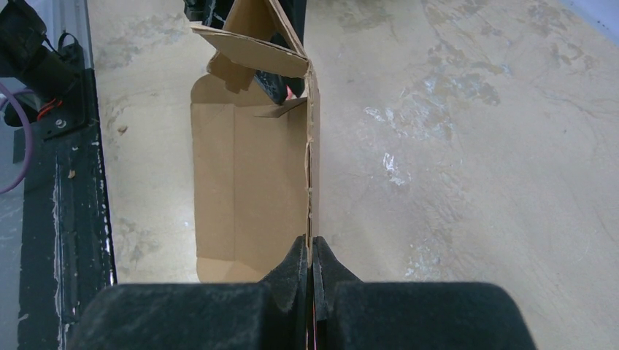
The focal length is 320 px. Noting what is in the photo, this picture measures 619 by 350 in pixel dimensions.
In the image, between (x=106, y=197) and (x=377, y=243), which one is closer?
(x=377, y=243)

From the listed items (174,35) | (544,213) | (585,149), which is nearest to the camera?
(544,213)

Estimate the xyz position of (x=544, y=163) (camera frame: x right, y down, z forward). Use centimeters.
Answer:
(26.4, -1.7, 36.1)

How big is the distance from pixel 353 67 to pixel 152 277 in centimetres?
38.3

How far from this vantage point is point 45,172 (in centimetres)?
45.1

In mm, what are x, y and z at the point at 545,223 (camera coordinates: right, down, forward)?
(245, 48, 333)

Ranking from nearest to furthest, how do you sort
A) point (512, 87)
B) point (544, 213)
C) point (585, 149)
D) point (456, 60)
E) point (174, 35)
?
point (544, 213)
point (585, 149)
point (512, 87)
point (456, 60)
point (174, 35)

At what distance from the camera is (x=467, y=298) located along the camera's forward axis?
34 millimetres

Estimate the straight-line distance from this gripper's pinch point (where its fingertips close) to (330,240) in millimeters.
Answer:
215

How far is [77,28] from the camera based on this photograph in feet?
1.961

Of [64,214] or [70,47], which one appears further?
[70,47]

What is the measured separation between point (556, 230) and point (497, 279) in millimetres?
85

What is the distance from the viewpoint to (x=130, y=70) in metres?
0.531

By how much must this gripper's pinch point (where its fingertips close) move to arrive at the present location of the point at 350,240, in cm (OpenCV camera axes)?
(4.1, 3.3, 20.9)

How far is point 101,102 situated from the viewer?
1.662 feet

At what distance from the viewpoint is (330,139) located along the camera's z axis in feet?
1.363

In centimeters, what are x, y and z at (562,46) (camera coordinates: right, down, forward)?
(33.8, -18.1, 42.7)

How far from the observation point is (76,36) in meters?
0.587

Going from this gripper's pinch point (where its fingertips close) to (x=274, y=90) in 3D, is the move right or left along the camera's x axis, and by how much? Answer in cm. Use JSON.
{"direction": "left", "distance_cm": 2.9}

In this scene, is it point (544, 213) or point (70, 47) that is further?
point (70, 47)

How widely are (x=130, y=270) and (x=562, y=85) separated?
1.922 ft

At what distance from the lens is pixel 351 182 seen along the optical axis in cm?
38.5

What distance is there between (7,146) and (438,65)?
65.7 centimetres

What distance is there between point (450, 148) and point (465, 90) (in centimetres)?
9.3

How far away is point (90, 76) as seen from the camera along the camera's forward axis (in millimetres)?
535

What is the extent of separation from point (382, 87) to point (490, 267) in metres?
0.263

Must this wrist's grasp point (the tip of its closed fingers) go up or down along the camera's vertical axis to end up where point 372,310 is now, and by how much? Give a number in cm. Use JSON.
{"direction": "up", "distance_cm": 2.2}
